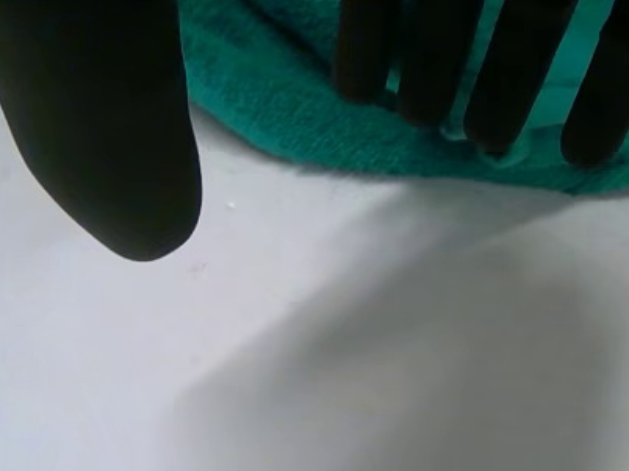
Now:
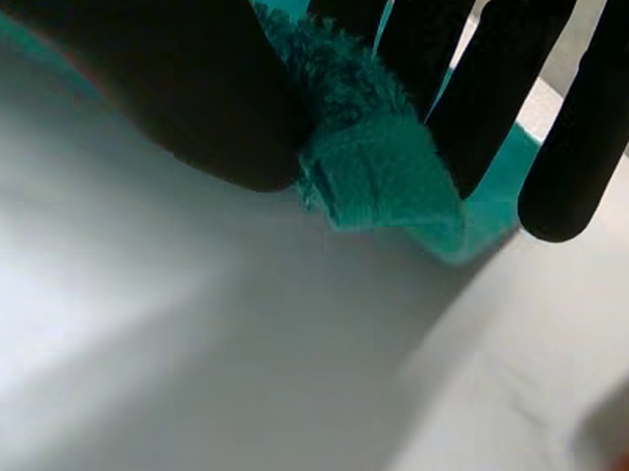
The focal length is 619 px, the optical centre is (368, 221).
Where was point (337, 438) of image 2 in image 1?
out of view
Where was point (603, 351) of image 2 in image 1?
out of view
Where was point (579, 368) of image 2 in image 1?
out of view
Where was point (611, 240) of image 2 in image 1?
out of view
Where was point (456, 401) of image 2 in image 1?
out of view
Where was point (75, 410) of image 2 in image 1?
out of view
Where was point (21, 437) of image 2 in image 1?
out of view
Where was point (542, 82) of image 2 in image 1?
out of view
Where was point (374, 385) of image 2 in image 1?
out of view
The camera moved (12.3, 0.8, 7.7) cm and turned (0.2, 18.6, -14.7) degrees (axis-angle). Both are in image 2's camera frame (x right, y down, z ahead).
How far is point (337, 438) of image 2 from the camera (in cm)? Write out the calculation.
In image 1: out of view, so can't triangulate
Estimated depth ≈ 19.5 cm
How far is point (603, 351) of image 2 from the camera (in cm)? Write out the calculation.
In image 1: out of view, so can't triangulate
Estimated depth ≈ 31.0 cm
